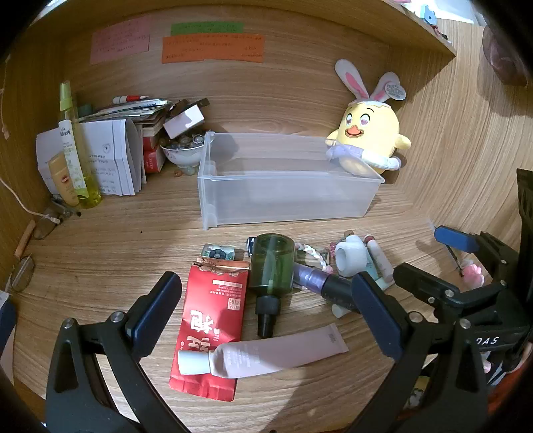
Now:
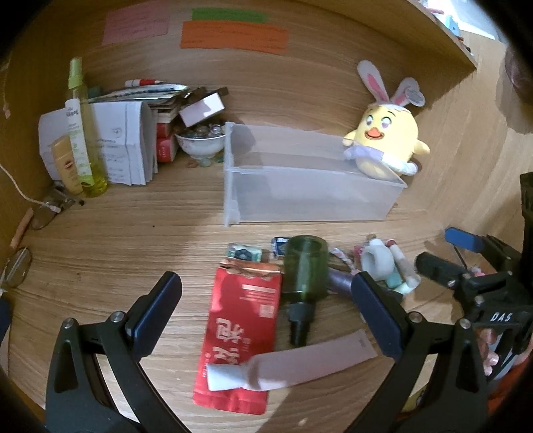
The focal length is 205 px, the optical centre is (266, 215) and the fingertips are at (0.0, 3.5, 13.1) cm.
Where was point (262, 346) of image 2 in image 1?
[230, 336]
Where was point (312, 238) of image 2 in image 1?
[278, 236]
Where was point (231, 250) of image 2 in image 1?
[207, 251]
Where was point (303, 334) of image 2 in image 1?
[270, 327]
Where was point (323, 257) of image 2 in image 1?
[290, 254]
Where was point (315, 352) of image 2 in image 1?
[282, 344]
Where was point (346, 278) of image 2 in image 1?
[316, 274]
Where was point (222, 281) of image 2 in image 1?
[195, 277]
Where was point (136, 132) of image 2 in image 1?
[123, 147]
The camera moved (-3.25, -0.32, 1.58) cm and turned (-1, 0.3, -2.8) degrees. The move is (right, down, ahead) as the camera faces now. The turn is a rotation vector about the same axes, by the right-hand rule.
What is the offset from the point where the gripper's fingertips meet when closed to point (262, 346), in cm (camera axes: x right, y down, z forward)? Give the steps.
Match in image 1: (230, 336)
Lens distortion: too large to triangulate
Estimated depth ≈ 13.7 cm
Right of the camera ≈ -0.3 cm
Down from the camera ≈ 10.2 cm
Offset = (right, down, depth) - fingertips = (-0.3, 10.2, 13.7) - (0.0, 3.5, 13.1) = (-0.3, 6.7, 0.6) cm
Between the fingers? no
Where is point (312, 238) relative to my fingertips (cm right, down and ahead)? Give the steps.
Match in image 1: (278, 236)
Lens distortion: small
With the camera's turn undone = (278, 236) rotated by (1, -0.3, 2.8) degrees = (276, 233)
Disparity in x = 276 - 312 = -36 px
Pixels from centre = 276 - 266 = 10 px
Depth = (focal length · move right - pixels from centre · move ahead) / disparity = (205 · (-3.25) - 10 · 1.58) / (-36) = (-666.25 - 15.8) / (-36) = -682.05 / (-36) = 18.9 cm
Right of the camera = (x - centre x) · depth / focal length = (312 - 266) · 18.9 / 205 = 4.2 cm
Down from the camera = (y - centre y) · depth / focal length = (238 - 215) · 18.9 / 205 = 2.1 cm
Offset = (right, down, depth) - fingertips = (4.2, 2.1, 18.9) - (0.0, 3.5, 13.1) = (4.2, -1.4, 5.8) cm
Between the fingers? no
